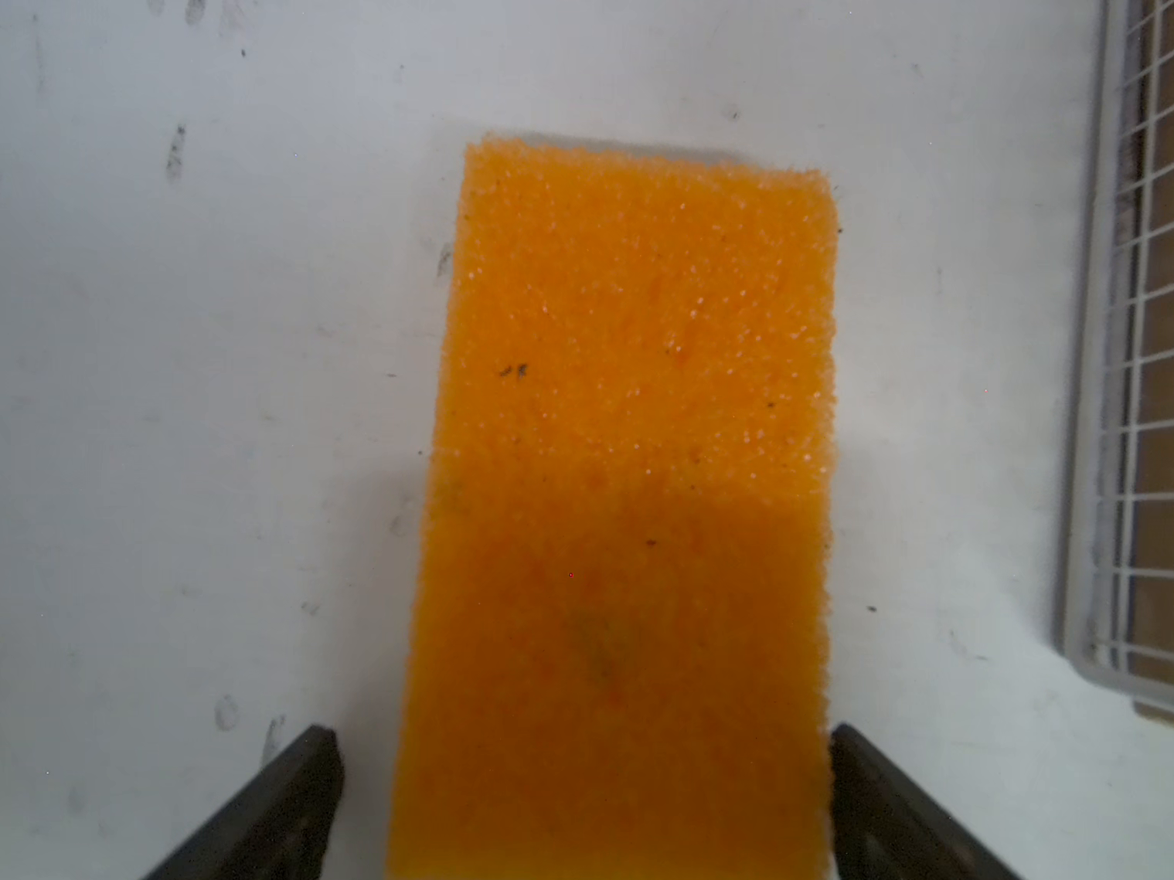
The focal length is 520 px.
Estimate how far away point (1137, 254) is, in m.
0.110
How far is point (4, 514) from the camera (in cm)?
10.3
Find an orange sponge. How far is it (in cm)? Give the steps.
Pixel: (613, 742)
Opposite edges: (424, 514), (825, 555)
Span in pixels = sqrt((825 - 424)**2 + (555 - 514)**2) = 403 px
Actual span ~ 6.6 cm
Distance from the camera = focal length * actual span / span in pixels = 520 * 6.6 / 403 = 8.5 cm
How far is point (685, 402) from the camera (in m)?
0.089
